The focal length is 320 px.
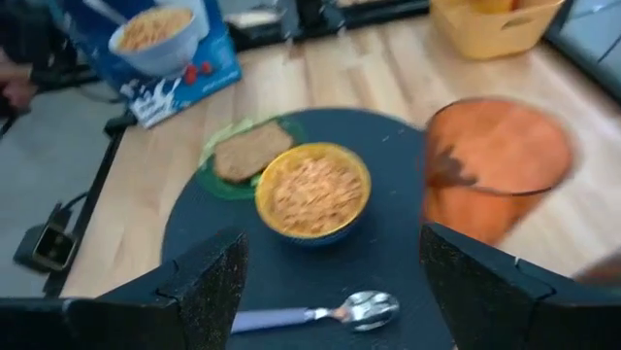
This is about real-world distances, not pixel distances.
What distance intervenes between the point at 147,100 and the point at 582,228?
59.9cm

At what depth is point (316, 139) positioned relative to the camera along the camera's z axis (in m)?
0.453

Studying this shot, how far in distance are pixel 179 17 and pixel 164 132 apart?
0.592ft

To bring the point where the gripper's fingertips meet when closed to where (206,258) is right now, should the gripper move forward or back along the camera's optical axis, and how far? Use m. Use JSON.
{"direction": "back", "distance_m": 0.033}

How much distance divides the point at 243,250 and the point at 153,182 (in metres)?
0.410

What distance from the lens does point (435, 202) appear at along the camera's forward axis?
0.783 ft

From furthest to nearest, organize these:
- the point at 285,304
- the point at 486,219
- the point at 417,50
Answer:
the point at 417,50 → the point at 285,304 → the point at 486,219

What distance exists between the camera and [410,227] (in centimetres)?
34.7

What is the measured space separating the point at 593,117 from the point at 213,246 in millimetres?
521

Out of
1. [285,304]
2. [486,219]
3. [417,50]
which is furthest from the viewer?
[417,50]

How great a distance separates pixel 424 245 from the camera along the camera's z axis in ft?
0.350

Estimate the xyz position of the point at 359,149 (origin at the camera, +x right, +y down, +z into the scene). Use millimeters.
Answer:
(70, -37, 430)

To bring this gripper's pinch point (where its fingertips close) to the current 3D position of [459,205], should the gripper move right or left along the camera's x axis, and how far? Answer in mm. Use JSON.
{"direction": "right", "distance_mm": 90}

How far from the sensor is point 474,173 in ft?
0.883

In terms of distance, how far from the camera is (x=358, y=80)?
1.737 feet

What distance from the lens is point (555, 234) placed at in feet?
1.050

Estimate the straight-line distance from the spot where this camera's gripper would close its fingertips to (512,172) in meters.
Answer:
0.209

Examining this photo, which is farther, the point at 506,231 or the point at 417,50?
the point at 417,50

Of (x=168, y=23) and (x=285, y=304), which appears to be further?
(x=168, y=23)

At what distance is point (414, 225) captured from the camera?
34.8cm

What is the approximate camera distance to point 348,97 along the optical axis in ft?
1.655

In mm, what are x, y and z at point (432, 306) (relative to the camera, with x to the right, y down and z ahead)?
(117, 122, 294)

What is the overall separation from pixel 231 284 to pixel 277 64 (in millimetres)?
564

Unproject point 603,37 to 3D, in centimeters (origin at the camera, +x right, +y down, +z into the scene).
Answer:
(164.7, -77.5, 174.1)

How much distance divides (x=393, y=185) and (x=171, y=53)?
388 millimetres

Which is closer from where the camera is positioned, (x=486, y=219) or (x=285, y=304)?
(x=486, y=219)

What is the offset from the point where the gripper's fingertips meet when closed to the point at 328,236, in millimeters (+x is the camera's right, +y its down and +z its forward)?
(9, 38, 190)
